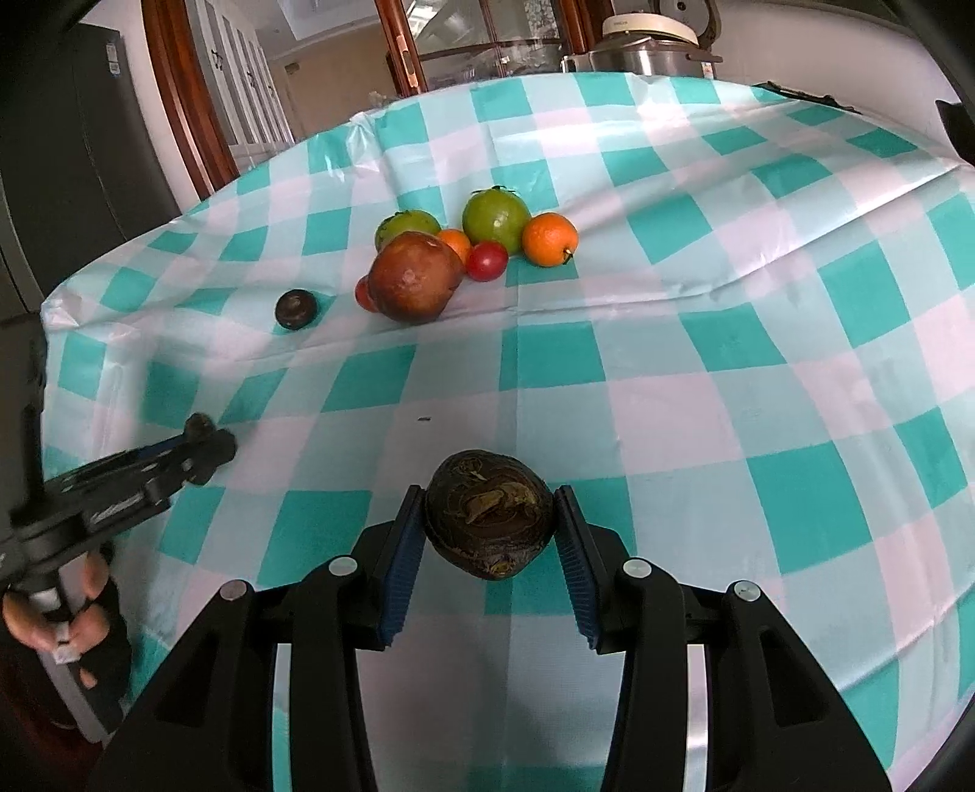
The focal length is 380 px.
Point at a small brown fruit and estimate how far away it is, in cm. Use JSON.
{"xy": [489, 510], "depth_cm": 10.3}
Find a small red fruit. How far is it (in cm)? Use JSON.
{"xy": [485, 262], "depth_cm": 27.6}
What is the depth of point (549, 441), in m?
0.169
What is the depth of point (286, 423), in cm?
22.2
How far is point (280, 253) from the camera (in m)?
0.358
